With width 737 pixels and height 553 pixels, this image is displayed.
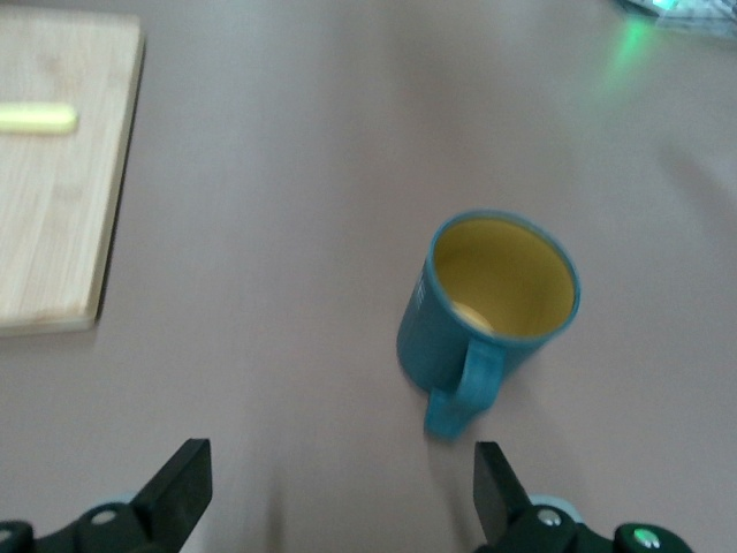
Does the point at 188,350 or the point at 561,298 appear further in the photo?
the point at 188,350

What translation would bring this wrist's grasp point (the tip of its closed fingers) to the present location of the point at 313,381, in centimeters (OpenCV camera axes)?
(-2.5, -0.2, 10.4)

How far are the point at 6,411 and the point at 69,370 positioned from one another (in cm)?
3.3

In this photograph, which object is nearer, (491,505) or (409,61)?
(491,505)

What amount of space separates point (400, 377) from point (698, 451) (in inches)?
7.64

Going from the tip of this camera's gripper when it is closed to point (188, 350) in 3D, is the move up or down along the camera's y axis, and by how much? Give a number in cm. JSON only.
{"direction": "up", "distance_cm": 2.1}

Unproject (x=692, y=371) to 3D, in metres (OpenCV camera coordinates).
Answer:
(0.228, 0.064, 0.315)

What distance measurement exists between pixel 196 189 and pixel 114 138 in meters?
0.072

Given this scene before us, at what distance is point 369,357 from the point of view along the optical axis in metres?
0.284

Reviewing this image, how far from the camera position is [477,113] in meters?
0.470

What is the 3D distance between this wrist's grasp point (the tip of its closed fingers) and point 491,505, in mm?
58

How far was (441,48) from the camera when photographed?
0.545 metres

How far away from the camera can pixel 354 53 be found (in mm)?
507

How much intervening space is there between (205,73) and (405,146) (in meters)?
0.212

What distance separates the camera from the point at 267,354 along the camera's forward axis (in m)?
0.274

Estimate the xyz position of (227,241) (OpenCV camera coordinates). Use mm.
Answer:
(-104, -29, 321)

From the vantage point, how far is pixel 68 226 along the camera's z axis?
11.25 inches

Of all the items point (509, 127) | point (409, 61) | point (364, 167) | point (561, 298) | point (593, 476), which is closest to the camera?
point (561, 298)

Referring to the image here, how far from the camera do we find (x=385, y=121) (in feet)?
1.434

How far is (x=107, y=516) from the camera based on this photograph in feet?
0.338

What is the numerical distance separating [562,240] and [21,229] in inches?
15.40

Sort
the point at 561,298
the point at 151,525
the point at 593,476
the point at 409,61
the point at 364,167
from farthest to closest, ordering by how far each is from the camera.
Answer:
the point at 409,61 > the point at 364,167 > the point at 593,476 > the point at 561,298 > the point at 151,525

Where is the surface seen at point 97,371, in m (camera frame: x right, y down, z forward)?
(-0.156, 0.051, 0.252)

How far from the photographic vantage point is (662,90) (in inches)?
22.43

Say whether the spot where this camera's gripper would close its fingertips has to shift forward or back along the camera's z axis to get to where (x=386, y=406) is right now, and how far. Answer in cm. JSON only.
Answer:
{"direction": "forward", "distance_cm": 10.2}

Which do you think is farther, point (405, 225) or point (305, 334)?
point (405, 225)

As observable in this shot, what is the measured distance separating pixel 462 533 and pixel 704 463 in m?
0.166
